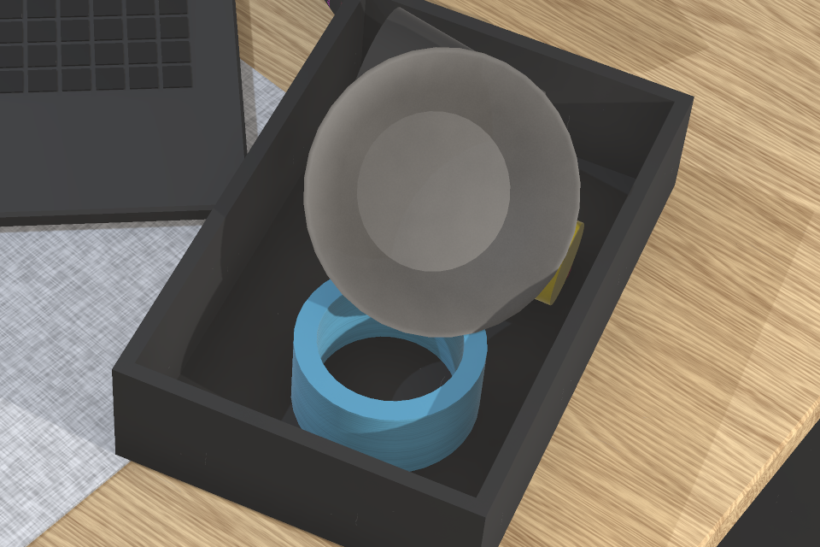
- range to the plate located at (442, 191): 1.39 m
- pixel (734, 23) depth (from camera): 1.60 m
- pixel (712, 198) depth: 1.52 m
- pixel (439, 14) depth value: 1.48 m
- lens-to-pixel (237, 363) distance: 1.42 m
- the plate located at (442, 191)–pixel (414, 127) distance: 0.04 m
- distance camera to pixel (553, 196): 1.39 m
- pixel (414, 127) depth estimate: 1.38 m
